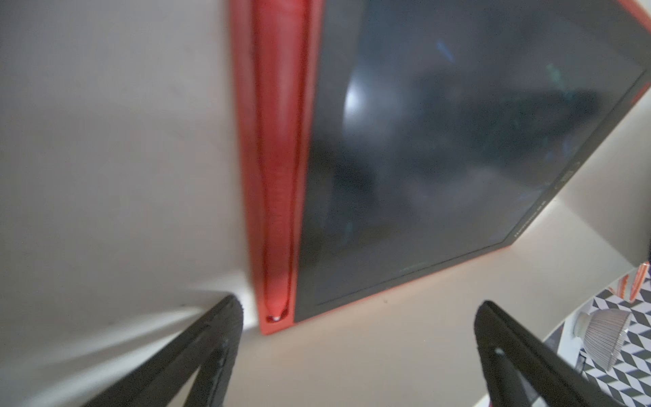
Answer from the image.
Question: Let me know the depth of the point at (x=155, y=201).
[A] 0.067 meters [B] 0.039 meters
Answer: A

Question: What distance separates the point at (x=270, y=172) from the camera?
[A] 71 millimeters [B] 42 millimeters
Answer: A

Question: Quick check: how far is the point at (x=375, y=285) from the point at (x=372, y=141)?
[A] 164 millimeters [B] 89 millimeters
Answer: B

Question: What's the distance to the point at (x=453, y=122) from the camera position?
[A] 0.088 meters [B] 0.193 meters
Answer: A

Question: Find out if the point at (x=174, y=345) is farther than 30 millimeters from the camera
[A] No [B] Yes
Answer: B

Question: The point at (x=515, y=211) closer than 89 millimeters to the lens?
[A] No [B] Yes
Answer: A

